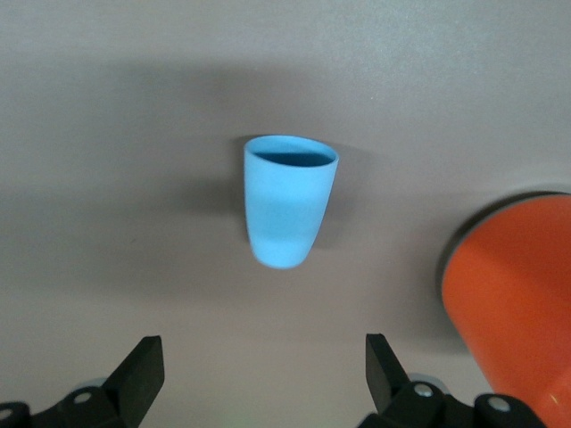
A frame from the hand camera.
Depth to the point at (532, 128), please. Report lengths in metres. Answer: 0.302 metres
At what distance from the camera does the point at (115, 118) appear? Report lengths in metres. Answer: 0.319 metres
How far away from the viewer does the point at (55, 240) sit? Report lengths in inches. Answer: 15.0 inches
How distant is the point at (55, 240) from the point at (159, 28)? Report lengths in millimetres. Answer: 256 millimetres
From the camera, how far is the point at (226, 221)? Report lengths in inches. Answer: 14.1 inches
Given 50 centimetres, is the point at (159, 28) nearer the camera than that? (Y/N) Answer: Y
